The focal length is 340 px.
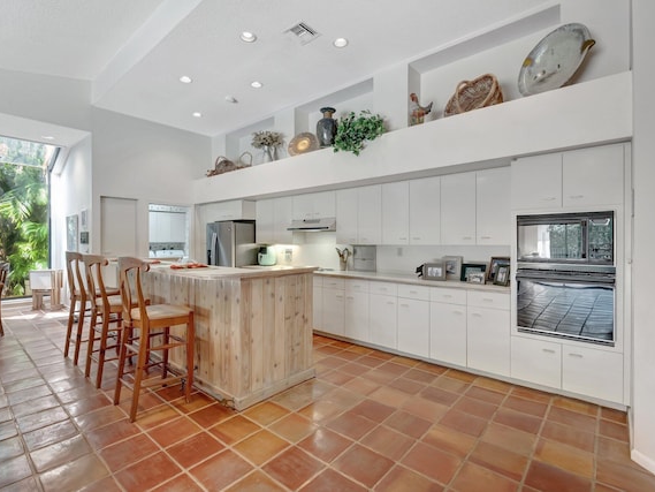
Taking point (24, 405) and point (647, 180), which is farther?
point (24, 405)

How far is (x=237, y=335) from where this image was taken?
8.24 feet

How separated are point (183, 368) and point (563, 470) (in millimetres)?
2907

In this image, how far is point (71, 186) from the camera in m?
5.90

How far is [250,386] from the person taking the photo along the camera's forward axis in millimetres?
2608

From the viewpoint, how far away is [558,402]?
2736 millimetres

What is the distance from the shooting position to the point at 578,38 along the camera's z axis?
107 inches

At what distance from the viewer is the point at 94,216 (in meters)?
5.02

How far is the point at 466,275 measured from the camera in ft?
11.9

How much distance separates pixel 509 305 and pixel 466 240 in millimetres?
757

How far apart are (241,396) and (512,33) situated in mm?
4077

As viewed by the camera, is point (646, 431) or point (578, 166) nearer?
point (646, 431)

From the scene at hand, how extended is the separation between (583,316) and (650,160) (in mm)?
1296

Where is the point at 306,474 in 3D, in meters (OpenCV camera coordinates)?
(-0.12, 1.25, 1.84)

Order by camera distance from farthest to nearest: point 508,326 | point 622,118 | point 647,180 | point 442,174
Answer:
point 442,174
point 508,326
point 622,118
point 647,180

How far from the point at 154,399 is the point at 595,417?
10.9 feet

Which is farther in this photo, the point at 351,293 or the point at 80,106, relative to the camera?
the point at 80,106

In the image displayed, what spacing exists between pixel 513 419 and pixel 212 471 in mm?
2073

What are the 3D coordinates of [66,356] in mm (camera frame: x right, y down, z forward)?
(-2854, 1204, 3590)

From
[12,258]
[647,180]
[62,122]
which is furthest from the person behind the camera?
[12,258]

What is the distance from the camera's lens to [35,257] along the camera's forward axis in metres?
6.80

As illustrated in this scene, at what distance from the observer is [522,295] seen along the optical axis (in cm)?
298

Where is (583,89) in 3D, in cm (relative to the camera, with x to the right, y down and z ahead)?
(191, -117, 259)
